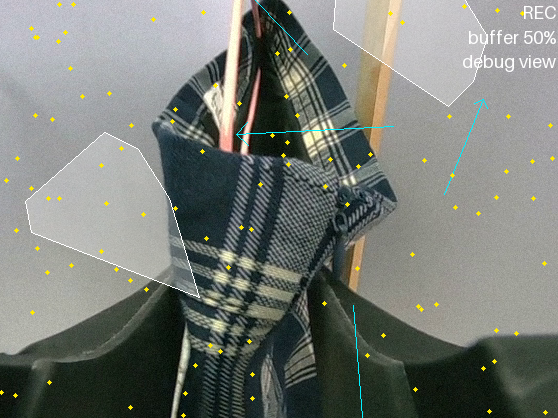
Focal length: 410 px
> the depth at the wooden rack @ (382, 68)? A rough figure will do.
Roughly 0.31m.
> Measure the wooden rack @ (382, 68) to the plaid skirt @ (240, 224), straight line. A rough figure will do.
Roughly 0.25m.
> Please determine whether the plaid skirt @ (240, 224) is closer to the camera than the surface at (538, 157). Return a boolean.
True
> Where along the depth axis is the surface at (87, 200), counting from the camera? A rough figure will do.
Roughly 0.49m.
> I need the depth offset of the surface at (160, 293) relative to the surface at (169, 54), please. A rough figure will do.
Roughly -0.38m.
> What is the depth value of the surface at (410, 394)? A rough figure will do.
Roughly 0.05m.
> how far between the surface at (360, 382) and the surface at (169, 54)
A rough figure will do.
Roughly 0.50m.
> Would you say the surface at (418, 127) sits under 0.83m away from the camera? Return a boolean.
True
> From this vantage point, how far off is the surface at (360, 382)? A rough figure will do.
Roughly 0.07m.
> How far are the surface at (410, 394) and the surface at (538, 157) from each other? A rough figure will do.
Roughly 0.36m.
